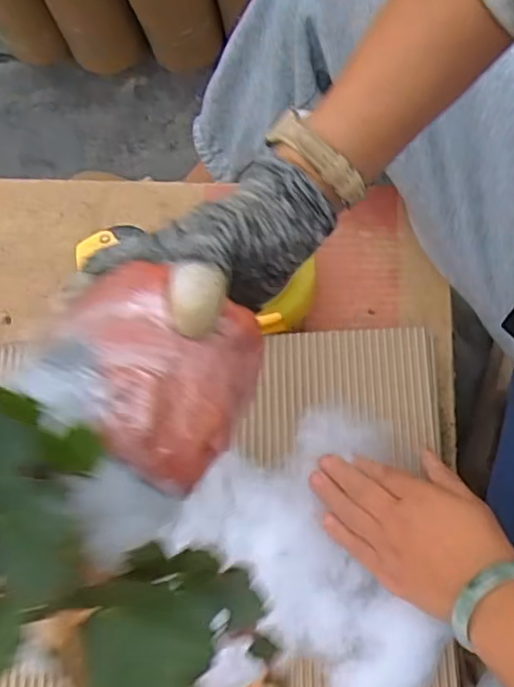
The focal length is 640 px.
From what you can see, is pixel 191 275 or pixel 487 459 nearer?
pixel 191 275

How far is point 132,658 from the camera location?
0.268 m

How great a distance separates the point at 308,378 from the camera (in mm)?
481

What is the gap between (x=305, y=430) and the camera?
45.3 centimetres

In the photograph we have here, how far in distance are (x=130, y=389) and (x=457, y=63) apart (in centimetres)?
21.7

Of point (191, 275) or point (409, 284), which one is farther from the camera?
point (409, 284)

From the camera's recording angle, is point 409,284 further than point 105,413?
Yes

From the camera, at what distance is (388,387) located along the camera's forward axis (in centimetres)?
47.3

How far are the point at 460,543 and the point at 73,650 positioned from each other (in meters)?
0.214

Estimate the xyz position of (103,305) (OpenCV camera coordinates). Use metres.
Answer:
(-0.065, -0.016, 0.302)

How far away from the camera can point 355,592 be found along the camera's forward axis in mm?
401

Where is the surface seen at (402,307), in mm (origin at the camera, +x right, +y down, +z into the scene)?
(128, -30, 532)

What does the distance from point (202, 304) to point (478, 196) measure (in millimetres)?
266

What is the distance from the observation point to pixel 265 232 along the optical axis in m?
0.316

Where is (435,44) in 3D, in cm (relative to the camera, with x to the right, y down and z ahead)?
(8.6, -14.2, 29.6)

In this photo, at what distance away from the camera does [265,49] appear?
524mm

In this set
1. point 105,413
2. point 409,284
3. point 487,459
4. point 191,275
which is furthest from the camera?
point 487,459

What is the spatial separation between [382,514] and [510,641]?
0.107 metres

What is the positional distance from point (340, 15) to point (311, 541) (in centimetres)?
36.3

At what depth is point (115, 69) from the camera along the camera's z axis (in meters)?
0.865

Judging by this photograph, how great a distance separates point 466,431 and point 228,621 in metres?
0.518

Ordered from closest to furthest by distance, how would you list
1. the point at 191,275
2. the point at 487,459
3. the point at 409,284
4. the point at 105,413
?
the point at 105,413, the point at 191,275, the point at 409,284, the point at 487,459

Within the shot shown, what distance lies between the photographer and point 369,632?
0.384m
